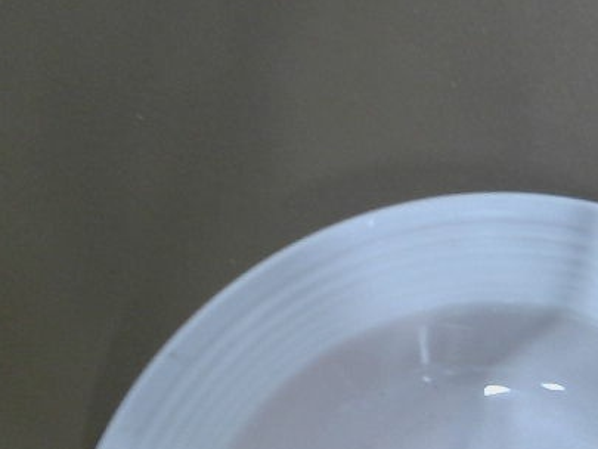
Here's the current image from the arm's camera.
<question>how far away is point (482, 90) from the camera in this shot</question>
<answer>21.8 centimeters</answer>
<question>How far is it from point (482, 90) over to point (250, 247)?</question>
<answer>8.9 centimeters</answer>
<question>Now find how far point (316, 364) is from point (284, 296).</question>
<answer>2.1 centimeters</answer>
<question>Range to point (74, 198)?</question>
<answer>22.5 centimeters</answer>
